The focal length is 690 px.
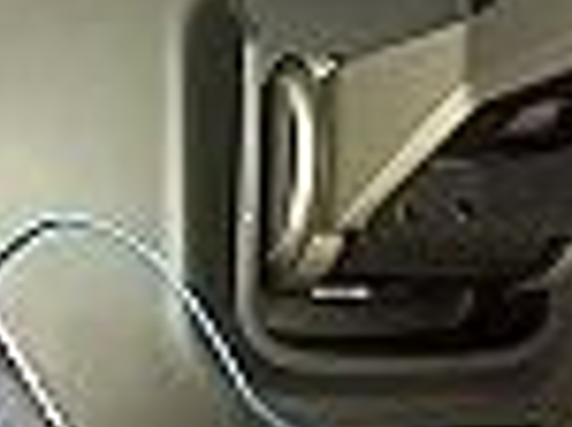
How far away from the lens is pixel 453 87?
0.857ft

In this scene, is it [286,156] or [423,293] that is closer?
[286,156]

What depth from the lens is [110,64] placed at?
1.325ft

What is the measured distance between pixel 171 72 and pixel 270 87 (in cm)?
6.6

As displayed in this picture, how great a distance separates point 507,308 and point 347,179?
0.22 metres

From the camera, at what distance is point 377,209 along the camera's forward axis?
13.18 inches

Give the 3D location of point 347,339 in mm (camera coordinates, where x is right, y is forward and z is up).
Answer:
(41, 461, -85)

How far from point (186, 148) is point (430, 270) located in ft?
0.51

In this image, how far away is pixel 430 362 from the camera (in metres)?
0.41

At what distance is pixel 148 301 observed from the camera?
388 mm

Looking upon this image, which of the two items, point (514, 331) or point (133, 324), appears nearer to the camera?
point (133, 324)

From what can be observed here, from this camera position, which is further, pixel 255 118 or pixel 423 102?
pixel 255 118

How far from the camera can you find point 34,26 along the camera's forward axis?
39.5 centimetres

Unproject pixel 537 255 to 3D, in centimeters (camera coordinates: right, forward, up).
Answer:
(14.0, 39.3, -2.4)

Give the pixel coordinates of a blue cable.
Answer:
[72,224]

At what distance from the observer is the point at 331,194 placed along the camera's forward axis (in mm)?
329

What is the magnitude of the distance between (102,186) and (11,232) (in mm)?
57

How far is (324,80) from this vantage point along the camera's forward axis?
33.6 cm
